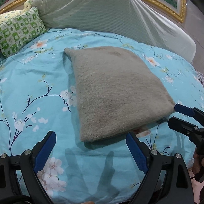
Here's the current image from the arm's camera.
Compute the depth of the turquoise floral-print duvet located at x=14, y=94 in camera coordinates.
It's 15.6 cm away.
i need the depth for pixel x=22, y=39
26.8 cm.
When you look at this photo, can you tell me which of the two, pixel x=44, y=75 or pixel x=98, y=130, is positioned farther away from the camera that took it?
That's pixel x=44, y=75.
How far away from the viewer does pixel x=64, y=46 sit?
Depth: 32.9 cm.
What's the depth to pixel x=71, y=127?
Maybe 15.2 cm.
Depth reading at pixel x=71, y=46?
I'd say 33.5 cm.
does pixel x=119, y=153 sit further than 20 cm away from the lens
no
